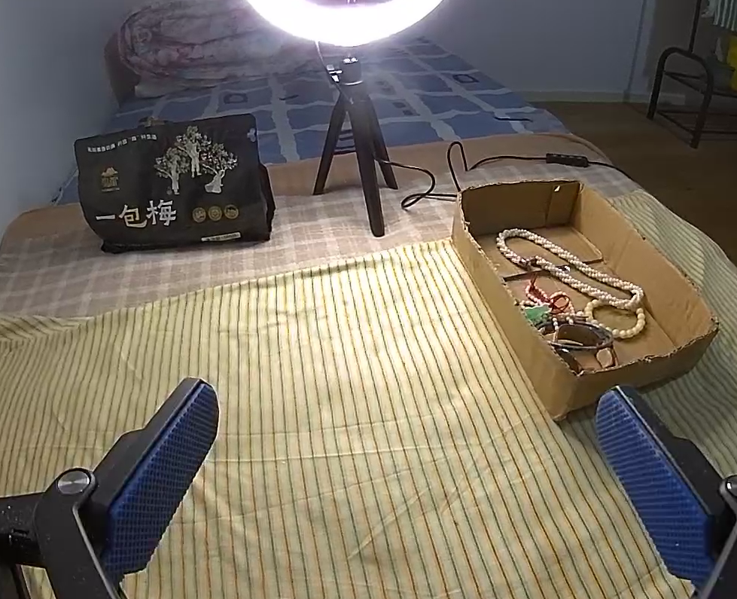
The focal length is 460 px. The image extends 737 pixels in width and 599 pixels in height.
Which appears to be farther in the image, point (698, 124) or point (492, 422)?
point (698, 124)

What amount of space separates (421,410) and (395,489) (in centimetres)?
7.1

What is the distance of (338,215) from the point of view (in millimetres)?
573

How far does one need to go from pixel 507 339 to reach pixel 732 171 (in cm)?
175.8

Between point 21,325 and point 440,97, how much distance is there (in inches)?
36.58

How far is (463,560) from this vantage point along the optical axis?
0.872 ft

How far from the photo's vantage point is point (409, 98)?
3.139 feet

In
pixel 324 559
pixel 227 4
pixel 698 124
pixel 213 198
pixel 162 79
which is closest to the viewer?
pixel 324 559

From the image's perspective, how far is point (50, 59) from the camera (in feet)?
2.15

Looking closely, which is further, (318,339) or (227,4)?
(227,4)

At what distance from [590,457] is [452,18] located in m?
1.80

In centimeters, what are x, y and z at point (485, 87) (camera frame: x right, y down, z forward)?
(29.0, -53.2, 105.5)

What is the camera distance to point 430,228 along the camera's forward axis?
1.784 ft

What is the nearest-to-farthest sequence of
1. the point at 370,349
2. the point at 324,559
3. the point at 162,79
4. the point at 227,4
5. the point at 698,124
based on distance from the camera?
the point at 324,559
the point at 370,349
the point at 227,4
the point at 162,79
the point at 698,124

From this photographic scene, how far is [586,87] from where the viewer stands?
1.91m

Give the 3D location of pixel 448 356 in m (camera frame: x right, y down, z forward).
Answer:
(0.068, 0.050, 0.396)

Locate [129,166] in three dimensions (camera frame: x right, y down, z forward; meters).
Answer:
(-0.281, -0.147, 0.473)

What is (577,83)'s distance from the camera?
6.187 ft

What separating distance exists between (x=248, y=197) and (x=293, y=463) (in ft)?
0.99

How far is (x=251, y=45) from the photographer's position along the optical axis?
1069 mm

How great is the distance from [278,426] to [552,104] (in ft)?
6.77

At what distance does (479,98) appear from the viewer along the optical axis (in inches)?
38.62

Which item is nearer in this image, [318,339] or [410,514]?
[410,514]
